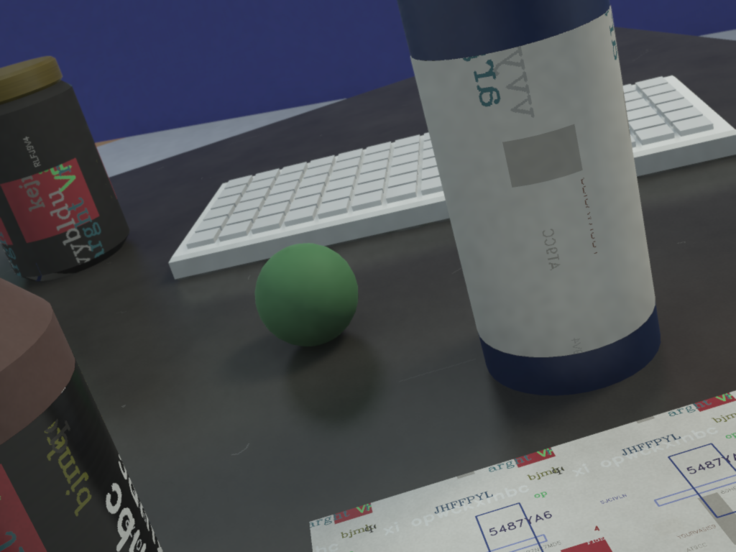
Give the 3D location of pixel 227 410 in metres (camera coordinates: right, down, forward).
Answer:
(-0.054, 0.052, 0.341)

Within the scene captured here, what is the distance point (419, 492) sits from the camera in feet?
0.865

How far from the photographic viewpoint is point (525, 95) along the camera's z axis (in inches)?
9.83

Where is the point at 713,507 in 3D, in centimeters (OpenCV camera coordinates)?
(8.9, 5.9, 22.7)

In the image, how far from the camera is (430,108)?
271mm

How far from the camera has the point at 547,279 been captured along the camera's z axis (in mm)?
273

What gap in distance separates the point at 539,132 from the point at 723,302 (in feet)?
0.367

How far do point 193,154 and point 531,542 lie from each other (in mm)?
595

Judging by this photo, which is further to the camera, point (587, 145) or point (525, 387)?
point (525, 387)

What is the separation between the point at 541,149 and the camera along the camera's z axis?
25.6 cm

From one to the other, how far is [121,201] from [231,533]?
461mm

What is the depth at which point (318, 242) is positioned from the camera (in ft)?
1.543

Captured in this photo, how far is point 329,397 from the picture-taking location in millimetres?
329

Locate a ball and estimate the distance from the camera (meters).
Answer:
[306, 295], 0.346 meters

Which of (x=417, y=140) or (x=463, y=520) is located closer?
(x=463, y=520)

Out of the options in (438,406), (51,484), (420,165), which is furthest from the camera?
(420,165)

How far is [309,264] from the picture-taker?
0.350 meters

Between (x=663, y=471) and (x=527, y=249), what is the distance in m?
0.075
